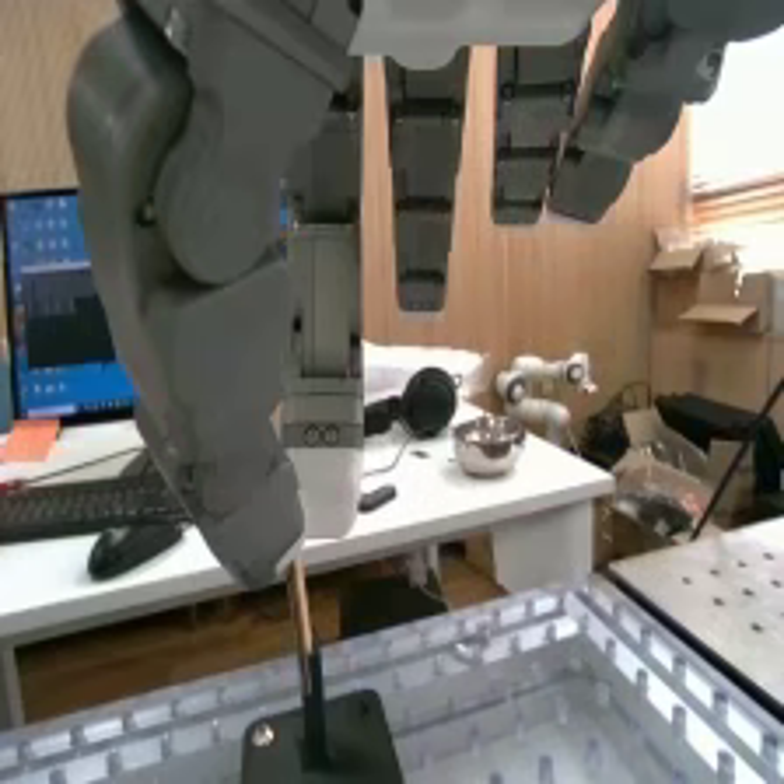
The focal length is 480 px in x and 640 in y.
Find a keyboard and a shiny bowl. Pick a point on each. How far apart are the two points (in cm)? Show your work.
Keyboard: pixel (124, 502), depth ≈ 71.2 cm
Shiny bowl: pixel (484, 446), depth ≈ 72.3 cm
Offset across the image ≈ 54.3 cm
Depth offset = 72.3 - 71.2 = 1.1 cm
Total distance = √(offset across the image² + depth offset²) = √(54.3² + 1.1²) = 54.3 cm
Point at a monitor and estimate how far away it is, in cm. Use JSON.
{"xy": [64, 362], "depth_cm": 85.0}
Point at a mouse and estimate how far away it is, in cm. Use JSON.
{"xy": [117, 551], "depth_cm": 55.0}
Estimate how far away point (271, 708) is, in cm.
26.5
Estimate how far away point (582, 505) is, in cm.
68.4
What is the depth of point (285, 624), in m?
1.79
